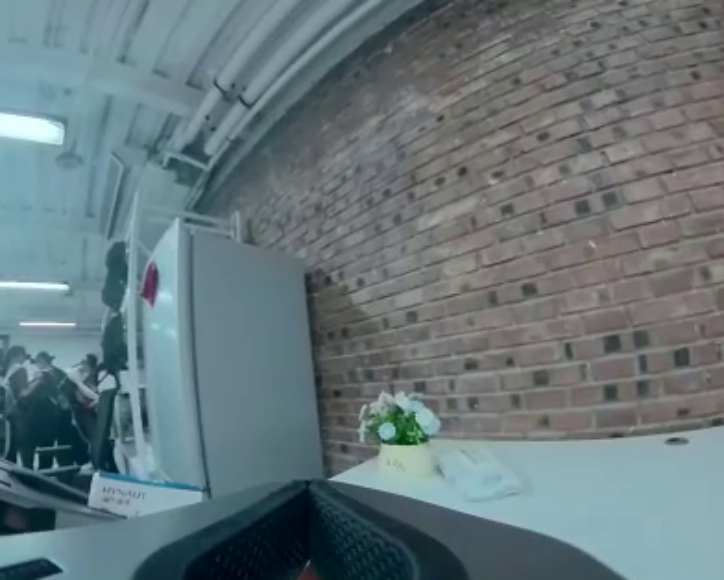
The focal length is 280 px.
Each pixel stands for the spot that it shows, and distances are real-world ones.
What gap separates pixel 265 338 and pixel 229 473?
17.78 inches

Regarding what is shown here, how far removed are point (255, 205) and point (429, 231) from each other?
107.1 centimetres

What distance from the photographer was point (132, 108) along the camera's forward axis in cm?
137.1

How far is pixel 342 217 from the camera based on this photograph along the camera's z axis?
3.711ft

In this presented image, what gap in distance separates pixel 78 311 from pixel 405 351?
4.26 meters

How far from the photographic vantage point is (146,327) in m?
0.87

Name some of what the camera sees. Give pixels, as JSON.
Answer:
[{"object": "desk", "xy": [689, 514]}]

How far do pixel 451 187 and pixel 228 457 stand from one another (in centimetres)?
107.6

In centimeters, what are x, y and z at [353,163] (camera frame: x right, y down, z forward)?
(-2.5, -52.0, 112.9)

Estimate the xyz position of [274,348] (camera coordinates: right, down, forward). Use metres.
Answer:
(-0.302, 0.197, 0.913)

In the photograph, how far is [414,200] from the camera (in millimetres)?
950

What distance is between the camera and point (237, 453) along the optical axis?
2.251 ft

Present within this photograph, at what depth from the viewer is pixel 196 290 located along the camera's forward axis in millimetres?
740

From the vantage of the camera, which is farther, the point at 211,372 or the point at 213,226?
the point at 213,226

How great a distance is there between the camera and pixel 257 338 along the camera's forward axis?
87.0cm

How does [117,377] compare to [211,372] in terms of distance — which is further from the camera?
[117,377]

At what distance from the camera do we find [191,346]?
2.236 ft

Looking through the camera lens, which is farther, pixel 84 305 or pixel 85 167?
pixel 84 305
